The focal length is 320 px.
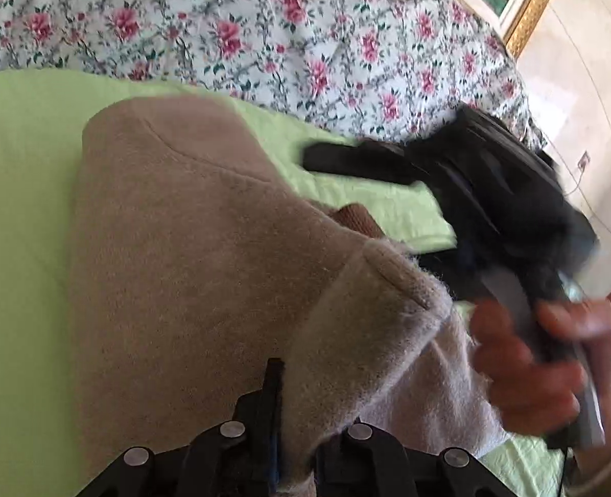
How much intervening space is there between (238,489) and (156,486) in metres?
0.021

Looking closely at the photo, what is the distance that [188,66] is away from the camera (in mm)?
369

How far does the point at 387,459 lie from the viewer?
0.204ft

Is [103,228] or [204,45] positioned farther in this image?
[204,45]

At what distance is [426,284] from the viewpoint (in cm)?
8.2

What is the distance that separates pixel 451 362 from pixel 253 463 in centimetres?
15.9

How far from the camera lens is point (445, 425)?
154 millimetres

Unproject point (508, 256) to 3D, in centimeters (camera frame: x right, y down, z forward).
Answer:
(9.9, 0.1, 13.2)

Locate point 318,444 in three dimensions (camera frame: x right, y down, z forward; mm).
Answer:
(4, 53, 75)

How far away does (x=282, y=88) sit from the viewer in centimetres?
43.9

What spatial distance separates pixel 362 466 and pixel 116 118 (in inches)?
10.44

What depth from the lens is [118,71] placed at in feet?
1.121

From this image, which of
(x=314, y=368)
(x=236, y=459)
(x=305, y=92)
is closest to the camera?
(x=236, y=459)

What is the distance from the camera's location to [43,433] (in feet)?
0.357

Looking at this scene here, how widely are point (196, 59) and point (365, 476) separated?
0.475m

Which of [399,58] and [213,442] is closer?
[213,442]

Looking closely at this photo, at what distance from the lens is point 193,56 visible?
1.190ft

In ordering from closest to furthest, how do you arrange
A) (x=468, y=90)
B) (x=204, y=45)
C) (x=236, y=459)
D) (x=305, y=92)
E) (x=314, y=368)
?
(x=236, y=459)
(x=314, y=368)
(x=204, y=45)
(x=305, y=92)
(x=468, y=90)

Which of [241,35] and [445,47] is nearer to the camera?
[241,35]

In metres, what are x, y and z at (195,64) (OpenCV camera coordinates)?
(-0.149, -0.264, 0.371)

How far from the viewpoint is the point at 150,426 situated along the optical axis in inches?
4.13

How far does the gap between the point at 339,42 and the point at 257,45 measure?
0.420ft

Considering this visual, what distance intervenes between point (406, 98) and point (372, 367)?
1.862 ft
